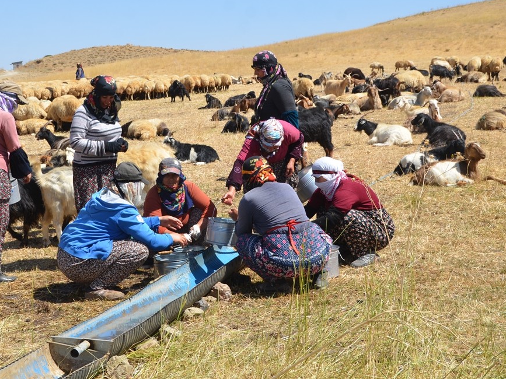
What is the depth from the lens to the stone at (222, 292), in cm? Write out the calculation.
Edges: (209, 293), (232, 293)
Actual span across the line of sight ~ 18.8 cm
Span in the image = 232 - 209 = 23 px
Focal length ~ 630 px
Distance from the camera = focal length * actual span / span in the image = 630 * 18.8 / 23 = 515.0 cm
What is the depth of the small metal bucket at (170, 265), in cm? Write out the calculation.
Edges: (153, 268), (188, 255)
Actual span across the line of sight ~ 31.0 cm
Span in the image = sqrt((188 - 153)**2 + (268 - 255)**2) = 37 px
Distance from the camera = focal length * actual span / span in the image = 630 * 31.0 / 37 = 527.8 cm
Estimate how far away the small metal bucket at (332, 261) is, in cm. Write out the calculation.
Edges: (333, 244), (332, 278)
Actual span across the line of sight ~ 27.9 cm
Span in the image = sqrt((333 - 332)**2 + (278 - 244)**2) = 34 px
Distance from the camera = focal length * actual span / span in the image = 630 * 27.9 / 34 = 517.0 cm
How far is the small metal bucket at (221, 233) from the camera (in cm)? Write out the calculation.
Edges: (205, 237), (237, 237)
Actual span across the line of sight ~ 27.2 cm
Span in the image = 237 - 205 = 32 px
Distance from the camera = focal length * actual span / span in the image = 630 * 27.2 / 32 = 535.5 cm
